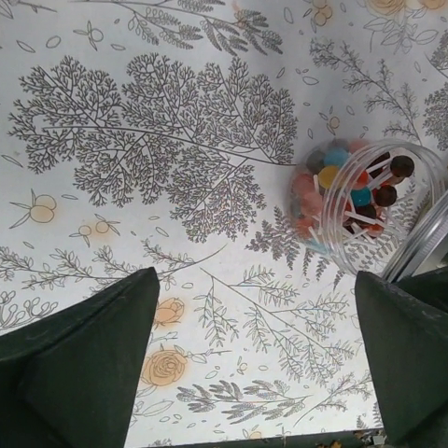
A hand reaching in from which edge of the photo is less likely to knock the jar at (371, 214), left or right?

left

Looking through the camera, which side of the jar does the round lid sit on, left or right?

right

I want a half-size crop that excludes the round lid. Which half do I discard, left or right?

right

